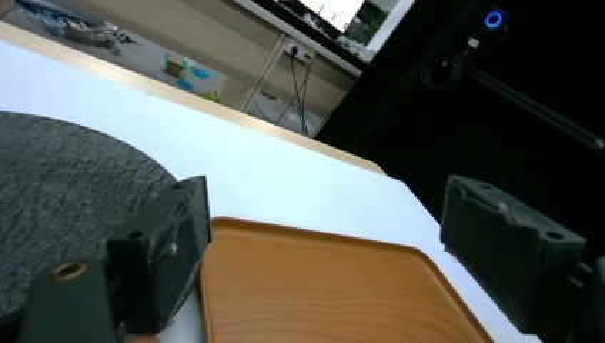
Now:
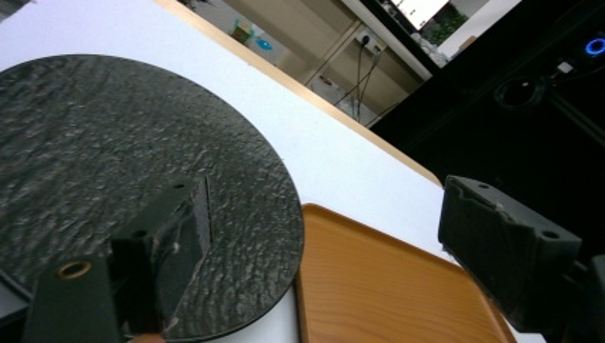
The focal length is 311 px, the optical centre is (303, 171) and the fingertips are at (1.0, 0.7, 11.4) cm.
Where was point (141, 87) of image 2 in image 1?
out of view
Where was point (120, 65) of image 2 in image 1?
out of view
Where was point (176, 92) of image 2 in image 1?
[42, 134]
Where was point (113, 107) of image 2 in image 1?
out of view
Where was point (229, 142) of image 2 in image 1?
[114, 173]
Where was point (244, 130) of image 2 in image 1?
[132, 159]
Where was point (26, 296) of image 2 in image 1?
out of view
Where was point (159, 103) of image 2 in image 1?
[18, 149]
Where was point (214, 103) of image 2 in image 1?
[93, 138]
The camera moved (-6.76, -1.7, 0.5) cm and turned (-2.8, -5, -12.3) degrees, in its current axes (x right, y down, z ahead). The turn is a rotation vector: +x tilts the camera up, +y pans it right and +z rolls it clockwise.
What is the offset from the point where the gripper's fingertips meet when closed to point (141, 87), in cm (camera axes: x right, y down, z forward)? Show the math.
Match in image 1: out of view, so can't triangulate
Depth ≈ 23.0 cm
Right of the camera = (x − centre x) × depth / focal length = (141 − 303) × 23.0 / 311 = -12.0 cm
Down from the camera = (y − centre y) × depth / focal length = (87 − 171) × 23.0 / 311 = -6.2 cm
From the fingertips = (right, down, depth) − fingertips = (-12.0, -6.2, 23.0) − (1.0, 0.7, 11.4) = (-13.0, -6.9, 11.6) cm
Would closing now pinch that exact spot? no
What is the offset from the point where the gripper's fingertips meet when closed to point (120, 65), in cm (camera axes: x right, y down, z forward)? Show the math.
Match in image 1: out of view, so can't triangulate
Depth ≈ 22.6 cm
Right of the camera = (x − centre x) × depth / focal length = (120 − 303) × 22.6 / 311 = -13.3 cm
Down from the camera = (y − centre y) × depth / focal length = (65 − 171) × 22.6 / 311 = -7.7 cm
From the fingertips = (right, down, depth) − fingertips = (-13.3, -7.7, 22.6) − (1.0, 0.7, 11.4) = (-14.3, -8.4, 11.2) cm
Would closing now pinch that exact spot? no
